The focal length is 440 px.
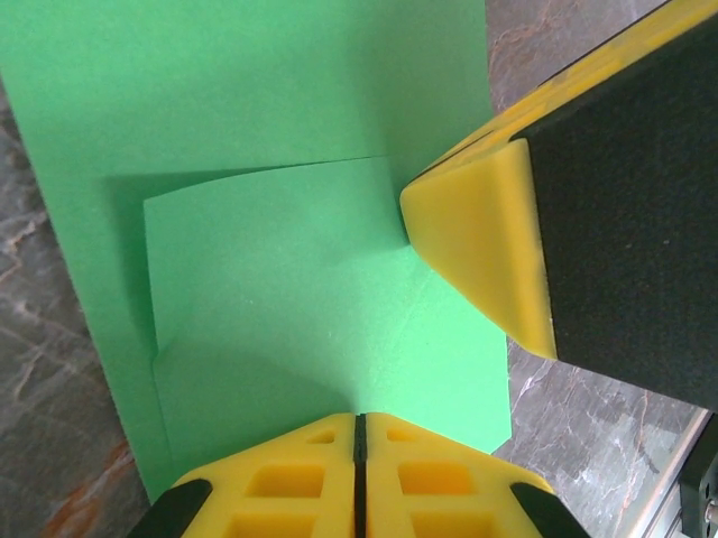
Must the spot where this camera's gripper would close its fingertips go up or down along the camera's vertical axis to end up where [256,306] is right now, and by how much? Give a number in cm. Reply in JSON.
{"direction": "up", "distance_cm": 2.8}

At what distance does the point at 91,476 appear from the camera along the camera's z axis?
0.07 meters

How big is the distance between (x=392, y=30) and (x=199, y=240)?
0.184ft

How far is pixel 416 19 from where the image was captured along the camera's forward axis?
0.09 metres

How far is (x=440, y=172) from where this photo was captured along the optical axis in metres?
0.07

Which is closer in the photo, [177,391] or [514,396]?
[177,391]

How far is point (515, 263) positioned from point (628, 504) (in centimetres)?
20.8

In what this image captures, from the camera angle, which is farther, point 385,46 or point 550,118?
point 385,46

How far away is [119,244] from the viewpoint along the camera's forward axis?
6.3cm

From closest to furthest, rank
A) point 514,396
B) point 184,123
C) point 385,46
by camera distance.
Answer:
1. point 184,123
2. point 385,46
3. point 514,396

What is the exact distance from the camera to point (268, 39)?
0.07 metres

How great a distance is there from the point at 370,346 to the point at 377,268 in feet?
0.06

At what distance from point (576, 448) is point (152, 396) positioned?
155 mm

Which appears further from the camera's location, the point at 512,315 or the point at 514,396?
the point at 514,396

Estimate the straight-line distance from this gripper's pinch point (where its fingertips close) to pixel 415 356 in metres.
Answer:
0.02

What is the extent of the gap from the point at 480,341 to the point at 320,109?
0.07 m

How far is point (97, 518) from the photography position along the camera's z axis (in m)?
0.07

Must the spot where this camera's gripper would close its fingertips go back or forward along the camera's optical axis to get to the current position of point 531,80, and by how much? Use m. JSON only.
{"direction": "forward", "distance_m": 0.022}

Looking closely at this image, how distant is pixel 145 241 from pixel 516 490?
0.209ft

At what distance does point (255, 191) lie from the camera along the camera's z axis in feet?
0.24

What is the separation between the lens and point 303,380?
0.279ft

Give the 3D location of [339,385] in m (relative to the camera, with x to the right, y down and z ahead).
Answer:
(-0.003, 0.024, 0.091)

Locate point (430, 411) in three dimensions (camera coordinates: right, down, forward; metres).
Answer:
(0.019, 0.035, 0.108)

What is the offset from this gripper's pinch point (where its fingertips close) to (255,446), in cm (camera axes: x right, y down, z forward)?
(-1.8, -0.5, -1.9)

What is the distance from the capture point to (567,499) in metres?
0.17

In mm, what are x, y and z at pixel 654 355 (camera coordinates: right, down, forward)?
(42, 12, 61)

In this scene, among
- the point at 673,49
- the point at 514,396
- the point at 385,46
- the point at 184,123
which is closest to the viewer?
the point at 673,49
